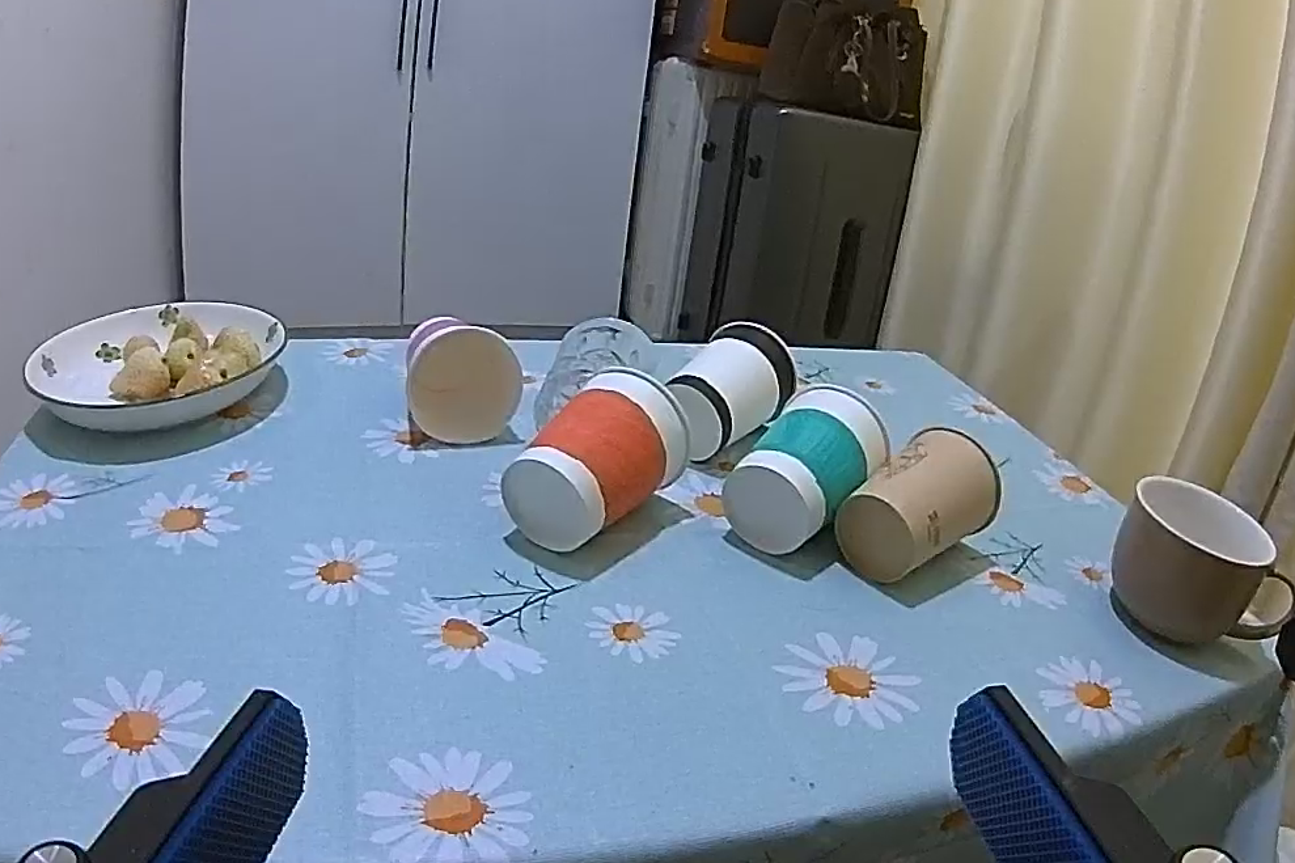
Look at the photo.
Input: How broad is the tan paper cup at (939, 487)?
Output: Approx. 6 centimetres.
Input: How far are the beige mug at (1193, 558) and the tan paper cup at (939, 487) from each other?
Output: Approx. 15 centimetres.
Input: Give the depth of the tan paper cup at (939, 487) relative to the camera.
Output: Approx. 42 centimetres.
